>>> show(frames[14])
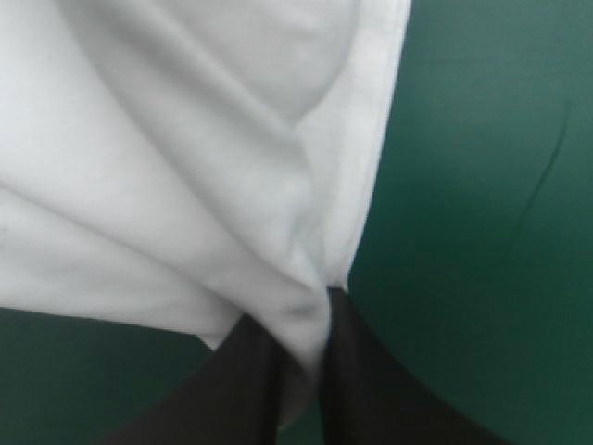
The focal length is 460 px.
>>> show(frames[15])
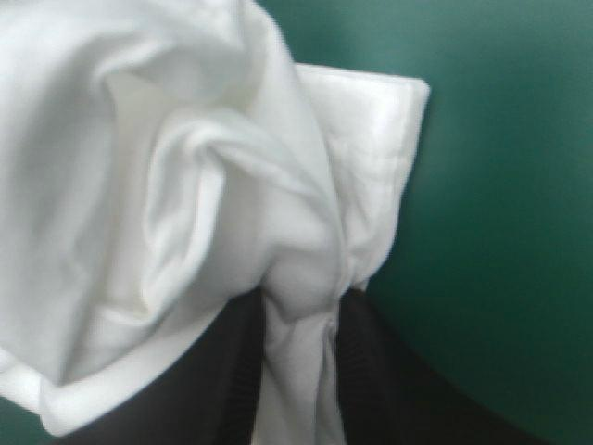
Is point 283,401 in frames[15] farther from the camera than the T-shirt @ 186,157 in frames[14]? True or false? true
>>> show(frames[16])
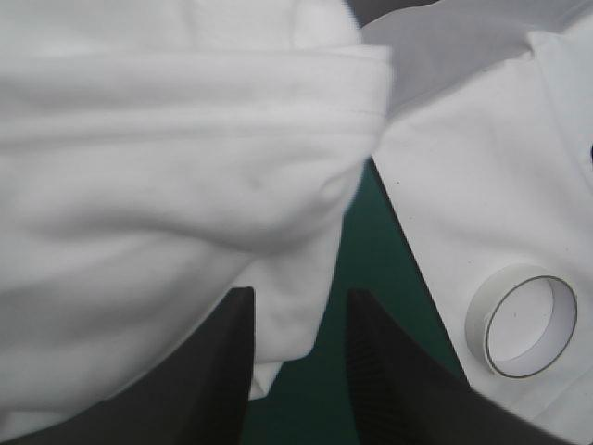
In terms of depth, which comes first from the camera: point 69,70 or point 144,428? point 144,428
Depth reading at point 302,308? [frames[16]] approx. 8.1 inches
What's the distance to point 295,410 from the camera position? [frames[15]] approx. 4.9 inches
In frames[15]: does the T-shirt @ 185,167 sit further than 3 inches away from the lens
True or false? true
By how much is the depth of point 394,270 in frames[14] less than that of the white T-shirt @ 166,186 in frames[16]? 2.2 inches
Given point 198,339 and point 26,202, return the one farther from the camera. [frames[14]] point 198,339
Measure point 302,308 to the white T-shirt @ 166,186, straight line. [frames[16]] approx. 3.2 inches
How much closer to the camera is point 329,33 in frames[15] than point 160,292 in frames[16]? 2.7 inches
